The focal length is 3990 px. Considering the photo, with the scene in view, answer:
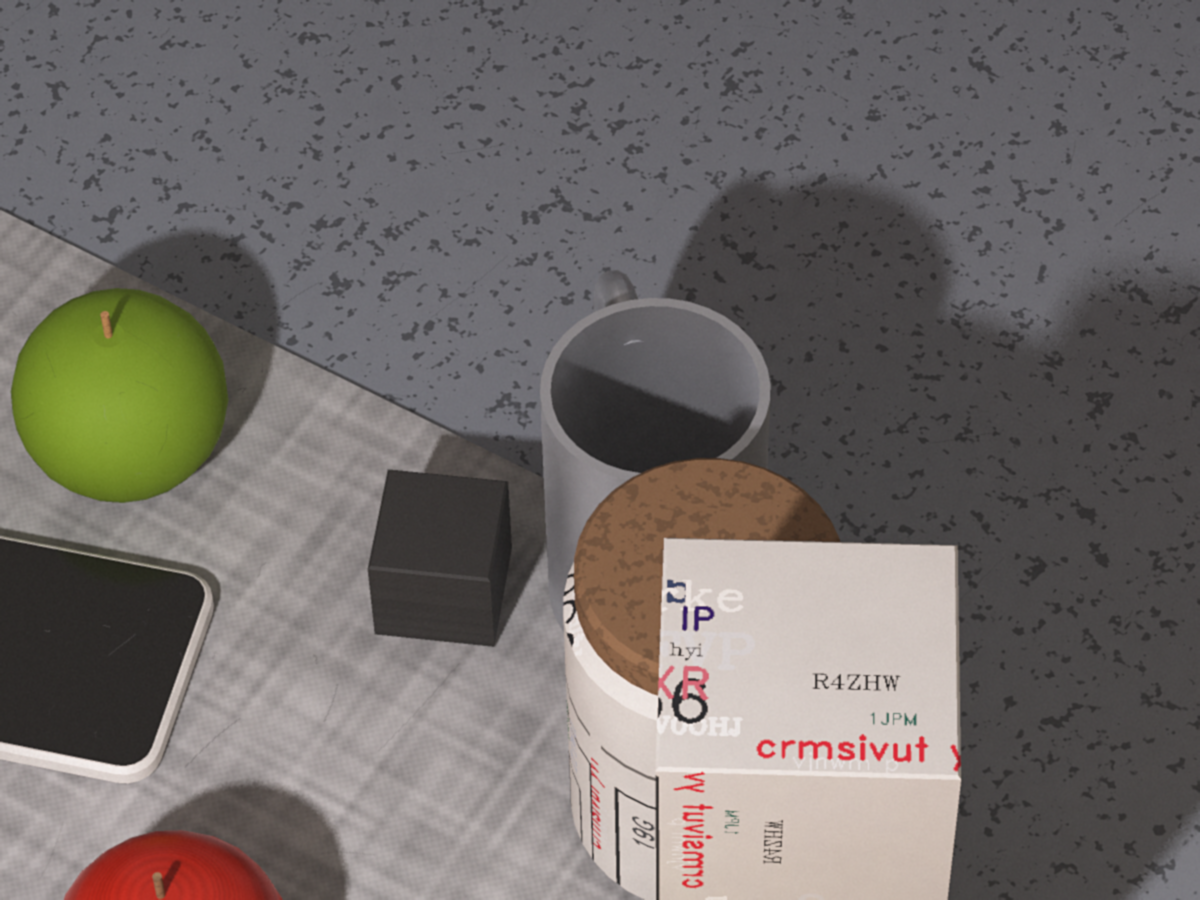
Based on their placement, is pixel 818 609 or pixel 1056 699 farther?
pixel 1056 699

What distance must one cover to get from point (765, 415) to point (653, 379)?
0.062m

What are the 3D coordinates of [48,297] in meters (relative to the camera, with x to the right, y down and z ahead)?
(-0.179, -0.050, 1.296)

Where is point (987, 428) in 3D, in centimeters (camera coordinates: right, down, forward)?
(12.3, -0.7, 126.3)

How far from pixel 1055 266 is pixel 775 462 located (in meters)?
0.121

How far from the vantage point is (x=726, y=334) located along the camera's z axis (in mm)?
1159

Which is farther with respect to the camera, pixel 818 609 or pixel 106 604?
pixel 106 604

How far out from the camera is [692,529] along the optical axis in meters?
1.085

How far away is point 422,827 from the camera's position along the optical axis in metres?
1.178

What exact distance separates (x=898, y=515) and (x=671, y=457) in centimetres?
7.6

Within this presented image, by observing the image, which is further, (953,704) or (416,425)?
(416,425)

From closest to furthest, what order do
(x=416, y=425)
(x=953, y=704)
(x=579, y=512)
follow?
(x=953, y=704) → (x=579, y=512) → (x=416, y=425)

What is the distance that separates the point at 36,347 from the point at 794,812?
1.159 feet

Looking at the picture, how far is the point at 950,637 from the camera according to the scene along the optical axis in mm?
973

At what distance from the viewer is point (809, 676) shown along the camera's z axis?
967 millimetres

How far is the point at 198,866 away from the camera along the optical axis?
1.102 meters

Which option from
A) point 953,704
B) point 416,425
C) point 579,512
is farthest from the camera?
point 416,425

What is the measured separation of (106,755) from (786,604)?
0.285 meters

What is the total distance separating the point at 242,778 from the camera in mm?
1188

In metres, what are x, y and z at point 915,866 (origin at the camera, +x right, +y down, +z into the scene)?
(0.078, 0.103, 0.984)

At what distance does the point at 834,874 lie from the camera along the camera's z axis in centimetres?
98.9

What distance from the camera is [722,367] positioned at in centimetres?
117.4

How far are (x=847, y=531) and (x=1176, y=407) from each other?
11.6 cm
